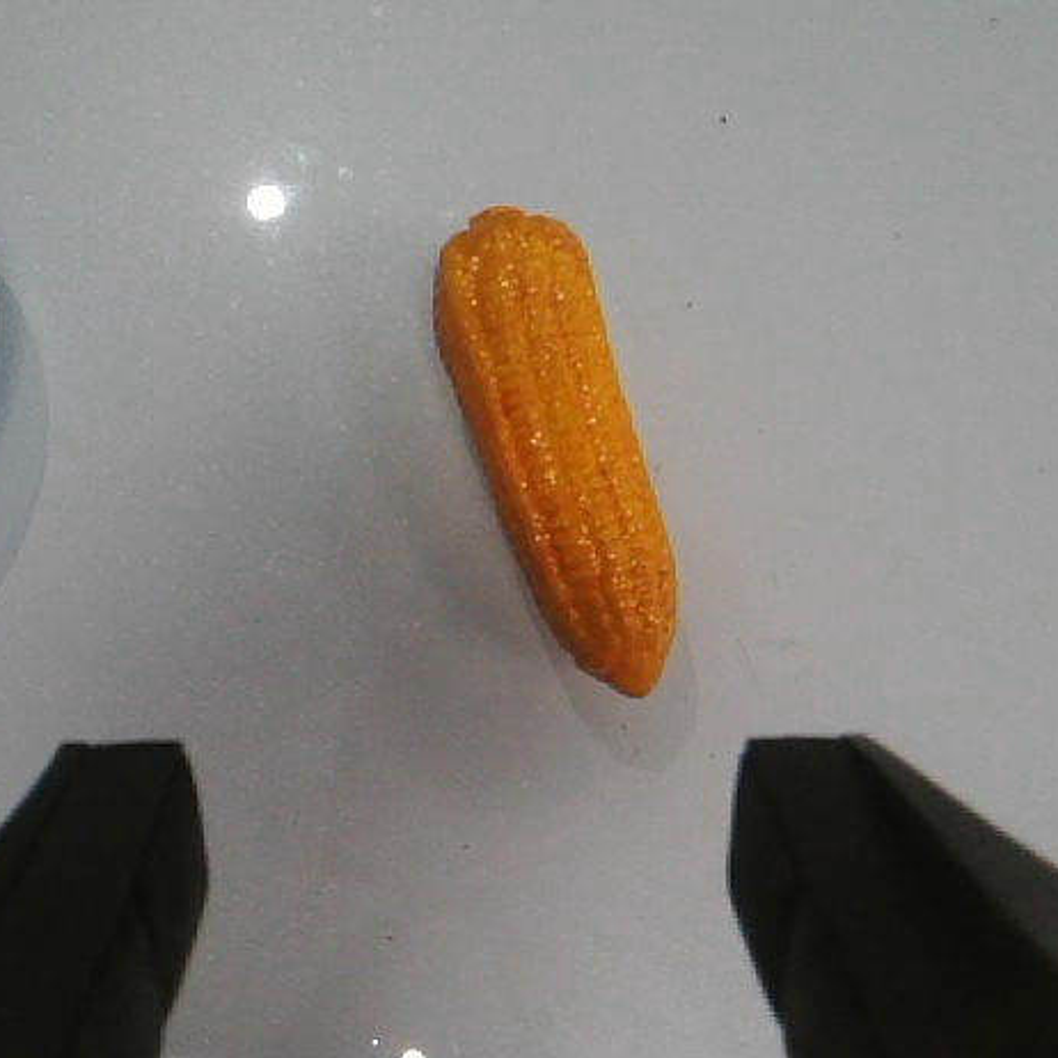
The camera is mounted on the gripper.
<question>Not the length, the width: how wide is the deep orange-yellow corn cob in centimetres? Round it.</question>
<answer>4</answer>
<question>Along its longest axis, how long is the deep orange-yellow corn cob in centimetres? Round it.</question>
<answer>13</answer>
